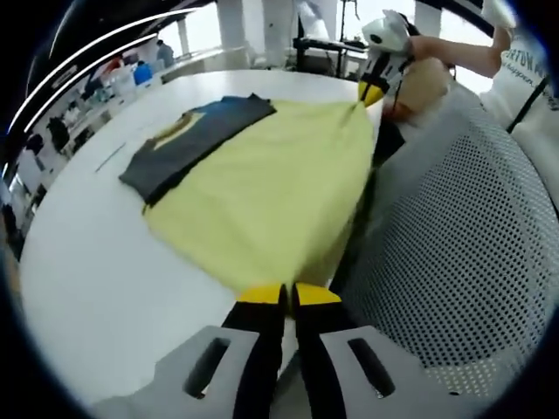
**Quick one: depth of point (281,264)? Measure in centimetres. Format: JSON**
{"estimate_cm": 13.6}

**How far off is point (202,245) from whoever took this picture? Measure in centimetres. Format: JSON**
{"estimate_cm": 17.0}

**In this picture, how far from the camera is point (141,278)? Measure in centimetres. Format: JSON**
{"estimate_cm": 15.4}

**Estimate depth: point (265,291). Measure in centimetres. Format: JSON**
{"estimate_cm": 9.8}

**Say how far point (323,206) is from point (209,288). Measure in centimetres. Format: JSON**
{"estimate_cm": 13.3}

